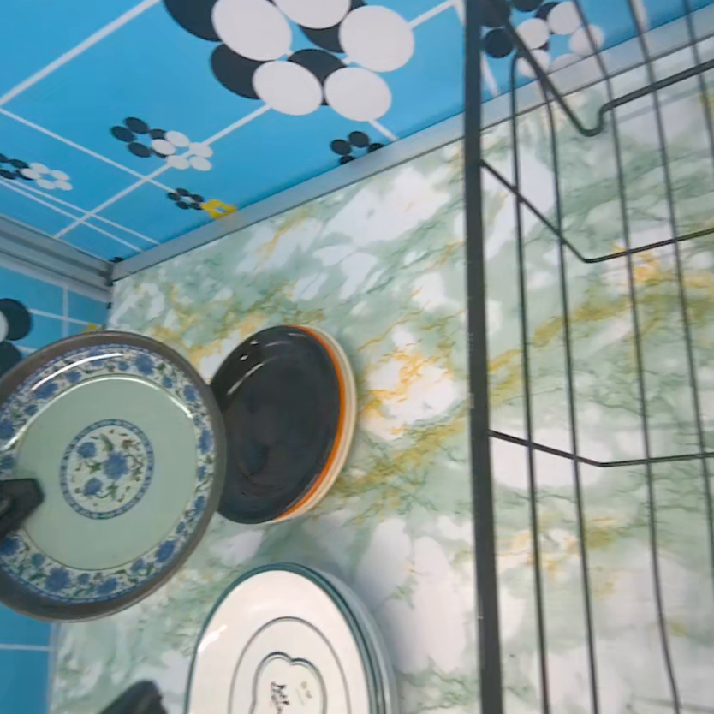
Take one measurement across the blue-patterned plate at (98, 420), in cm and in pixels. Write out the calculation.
Actual span ≈ 15.3 cm
Opposite edges: (66, 339), (123, 605)
Apparent span = √((123 − 66)² + (605 − 339)²) = 272 px
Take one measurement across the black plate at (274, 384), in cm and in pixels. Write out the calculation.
Actual span ≈ 14.4 cm
Opposite edges: (271, 327), (283, 513)
Apparent span = √((283 − 271)² + (513 − 327)²) = 186 px
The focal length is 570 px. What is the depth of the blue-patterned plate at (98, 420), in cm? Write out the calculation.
Depth = focal length × actual span / apparent span = 570 × 15.3 / 272 = 32.1 cm
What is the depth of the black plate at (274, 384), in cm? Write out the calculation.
Depth = focal length × actual span / apparent span = 570 × 14.4 / 186 = 44.1 cm
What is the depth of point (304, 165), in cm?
56.3
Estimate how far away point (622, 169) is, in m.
0.377
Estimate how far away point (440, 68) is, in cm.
46.0
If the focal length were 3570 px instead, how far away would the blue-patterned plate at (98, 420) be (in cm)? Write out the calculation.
Depth = focal length × actual span / apparent span = 3570 × 15.3 / 272 = 200.8 cm
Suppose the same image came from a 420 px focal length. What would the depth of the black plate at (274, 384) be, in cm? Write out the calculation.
Depth = focal length × actual span / apparent span = 420 × 14.4 / 186 = 32.5 cm
